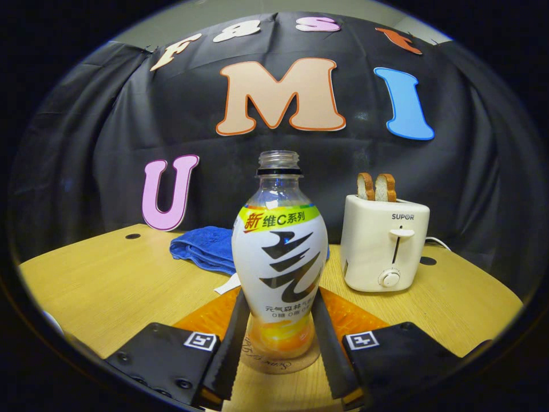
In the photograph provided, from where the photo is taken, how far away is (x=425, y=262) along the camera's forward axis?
0.32 meters

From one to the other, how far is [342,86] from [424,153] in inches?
12.88

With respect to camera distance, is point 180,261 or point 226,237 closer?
point 180,261

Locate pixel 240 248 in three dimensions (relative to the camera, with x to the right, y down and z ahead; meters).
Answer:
(-0.019, 0.026, 0.098)

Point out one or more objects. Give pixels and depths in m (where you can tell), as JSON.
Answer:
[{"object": "uncapped bottle", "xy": [279, 269], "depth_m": 0.090}, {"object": "toaster", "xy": [385, 246], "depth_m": 0.227}, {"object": "coaster", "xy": [282, 361]}, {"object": "counter", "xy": [104, 286]}]

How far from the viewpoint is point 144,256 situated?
0.36 metres

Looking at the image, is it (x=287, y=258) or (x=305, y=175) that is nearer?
(x=287, y=258)

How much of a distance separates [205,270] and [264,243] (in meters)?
0.30

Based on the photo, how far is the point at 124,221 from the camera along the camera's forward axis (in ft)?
2.06

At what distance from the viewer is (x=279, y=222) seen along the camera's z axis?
0.09m

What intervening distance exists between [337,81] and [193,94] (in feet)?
1.57

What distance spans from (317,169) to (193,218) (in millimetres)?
424

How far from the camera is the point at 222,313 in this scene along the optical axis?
0.09 metres

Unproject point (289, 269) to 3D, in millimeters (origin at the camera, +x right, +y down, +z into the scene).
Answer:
(8, 37, 90)

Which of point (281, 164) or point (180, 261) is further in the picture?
point (180, 261)

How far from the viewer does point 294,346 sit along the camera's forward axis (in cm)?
10.9

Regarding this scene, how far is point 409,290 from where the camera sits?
0.23 m

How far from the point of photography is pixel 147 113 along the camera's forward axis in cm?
52.3
